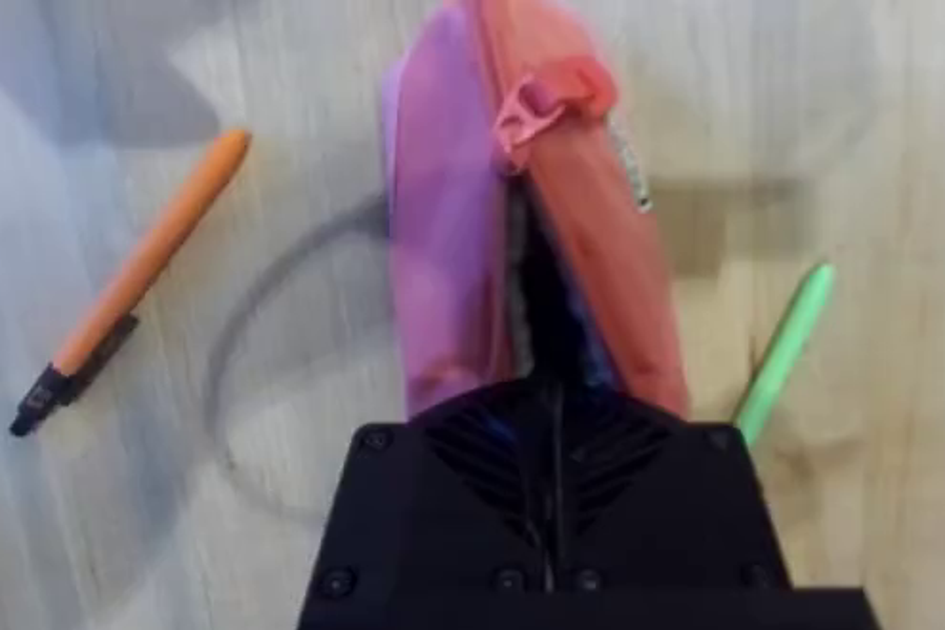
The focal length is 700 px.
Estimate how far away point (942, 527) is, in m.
0.298
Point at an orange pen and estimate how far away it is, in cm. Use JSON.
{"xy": [96, 340], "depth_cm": 25.8}
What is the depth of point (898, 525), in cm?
29.7
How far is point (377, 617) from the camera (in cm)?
11.8
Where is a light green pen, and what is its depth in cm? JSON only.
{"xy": [812, 294], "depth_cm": 26.7}
